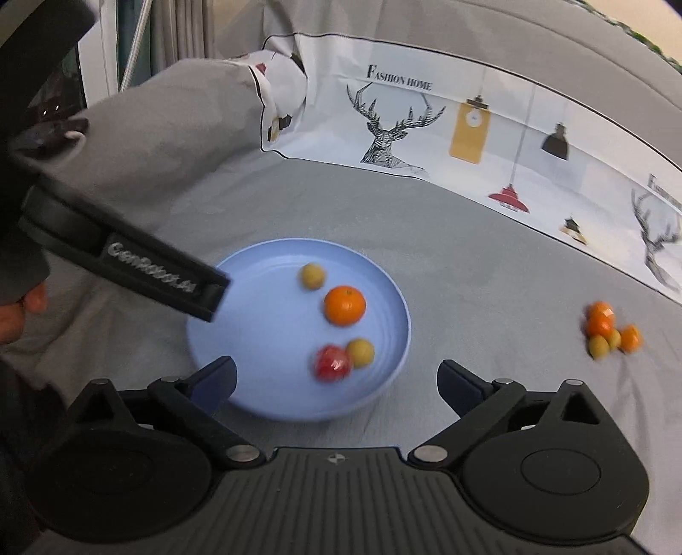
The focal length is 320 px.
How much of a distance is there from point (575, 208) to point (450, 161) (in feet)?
0.87

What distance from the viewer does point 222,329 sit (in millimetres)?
281

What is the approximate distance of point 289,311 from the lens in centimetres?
30.5

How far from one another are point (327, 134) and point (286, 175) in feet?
0.54

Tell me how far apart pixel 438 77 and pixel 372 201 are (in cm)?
30.0

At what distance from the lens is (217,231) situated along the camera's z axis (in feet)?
1.25

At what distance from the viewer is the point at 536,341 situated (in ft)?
1.01

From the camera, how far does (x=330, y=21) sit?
1.573ft

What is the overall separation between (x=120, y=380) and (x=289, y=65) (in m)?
0.59

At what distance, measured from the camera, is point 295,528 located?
38 millimetres

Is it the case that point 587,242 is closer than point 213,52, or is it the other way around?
point 587,242

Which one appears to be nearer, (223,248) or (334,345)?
(334,345)

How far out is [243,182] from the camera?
0.47 metres

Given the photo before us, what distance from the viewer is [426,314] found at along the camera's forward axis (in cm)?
32.3

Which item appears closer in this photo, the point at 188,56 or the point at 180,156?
the point at 180,156

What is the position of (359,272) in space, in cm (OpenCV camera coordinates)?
(2.2, -1.5, 33.5)

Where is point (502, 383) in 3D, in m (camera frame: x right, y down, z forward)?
(0.052, 0.031, 0.089)

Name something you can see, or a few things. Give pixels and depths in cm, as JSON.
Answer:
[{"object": "red fruit", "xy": [333, 363], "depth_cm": 25.0}, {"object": "blue plate", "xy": [239, 333], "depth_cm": 28.2}, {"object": "gray sheet", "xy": [490, 265], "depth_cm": 38.5}]
